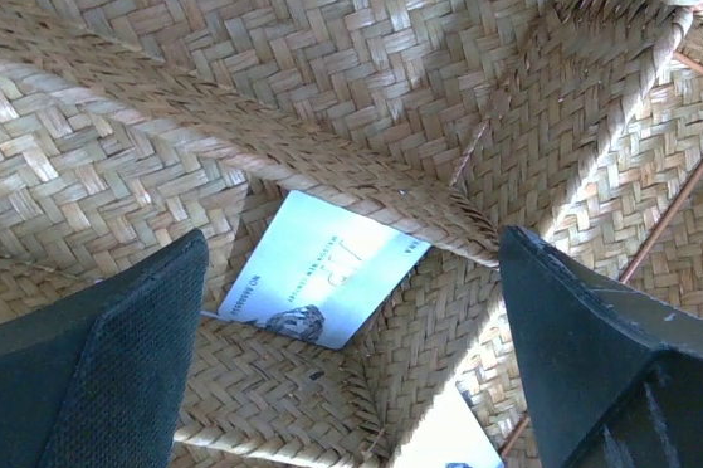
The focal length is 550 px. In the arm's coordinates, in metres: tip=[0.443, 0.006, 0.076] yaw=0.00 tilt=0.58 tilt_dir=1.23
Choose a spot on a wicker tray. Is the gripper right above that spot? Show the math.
Wicker tray: at (45, 144)
Spot straight below the gripper: (337, 203)
Offset right in the picture ≈ -0.091 m
Offset up in the picture ≈ 0.018 m
Picture right, in the arm's axes = (cos(yaw), sin(yaw)) = (cos(0.00), sin(0.00)) = (1.000, 0.000)
Picture up, in the arm's axes = (-sin(yaw), cos(yaw)) = (0.000, 1.000)
Move = offset right * picture right + offset up * picture up = -0.091 * (1.000, 0.000) + 0.018 * (0.000, 1.000) = (-0.091, 0.018) m
Goal = tip + move = (0.443, 0.006) + (-0.091, 0.018) = (0.352, 0.024) m
Distance to move = sqrt((-0.091)^2 + 0.018^2) = 0.093 m
Lined up (within 0.02 m)? 0.093 >= 0.02, so no
